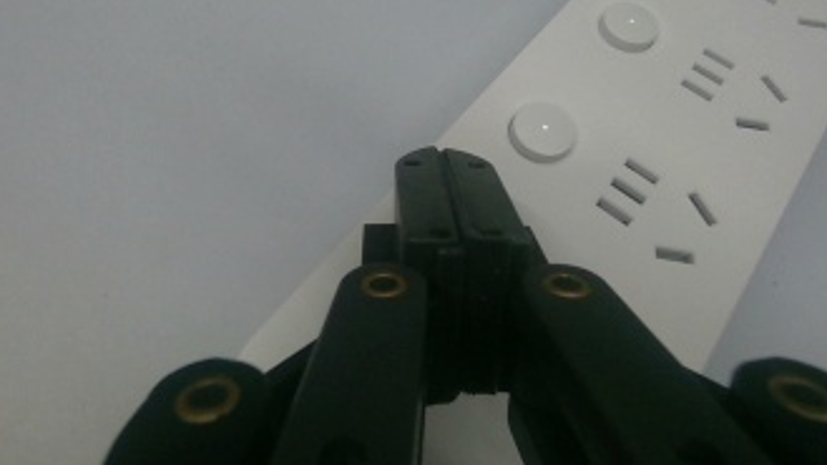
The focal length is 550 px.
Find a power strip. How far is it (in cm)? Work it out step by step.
Pixel: (647, 124)
Endpoints: (571, 3), (798, 179)
Span in pixels = √((798 - 571)² + (179 - 3)²) = 287 px
Physical span ≈ 6.9 cm
Depth = focal length · physical span / span in pixels = 550 · 6.9 / 287 = 13.2 cm
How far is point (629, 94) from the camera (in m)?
0.134
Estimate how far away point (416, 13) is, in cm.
18.5
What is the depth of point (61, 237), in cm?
14.0
